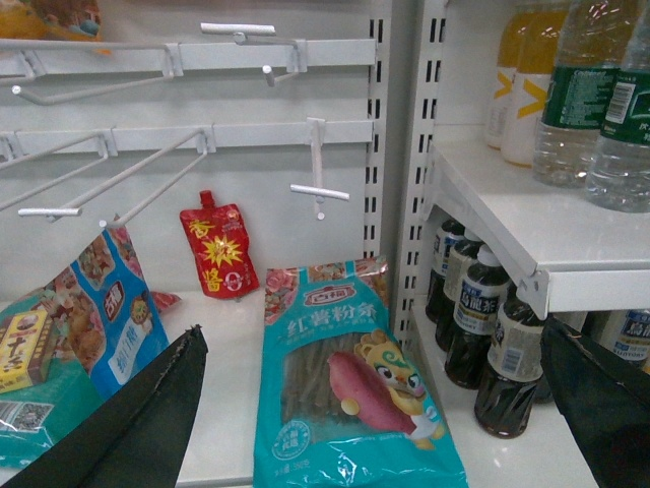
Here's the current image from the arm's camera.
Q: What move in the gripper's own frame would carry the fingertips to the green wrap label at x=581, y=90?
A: right by 0.223 m, up by 0.009 m and forward by 0.323 m
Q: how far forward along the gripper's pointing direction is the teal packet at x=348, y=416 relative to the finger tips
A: 0.198 m
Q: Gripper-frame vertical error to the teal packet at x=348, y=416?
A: down by 0.284 m
